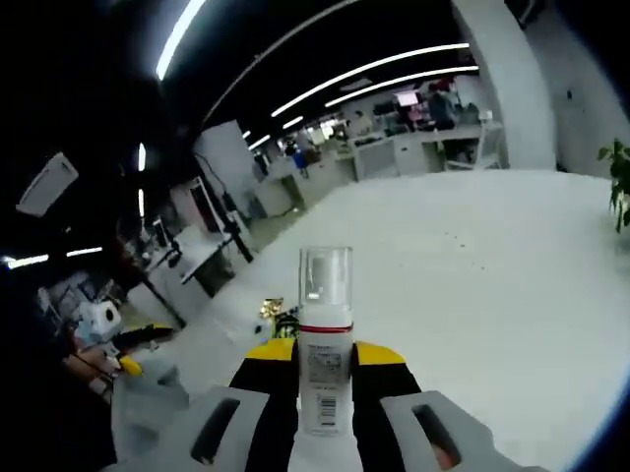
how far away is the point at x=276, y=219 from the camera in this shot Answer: 381.9 centimetres.
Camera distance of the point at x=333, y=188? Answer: 272.5 centimetres.
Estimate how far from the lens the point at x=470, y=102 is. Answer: 325.1 centimetres.
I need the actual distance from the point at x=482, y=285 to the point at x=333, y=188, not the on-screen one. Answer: 257.1 centimetres.
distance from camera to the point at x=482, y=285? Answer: 30.0 centimetres.
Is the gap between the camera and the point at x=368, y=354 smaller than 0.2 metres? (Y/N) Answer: Y.
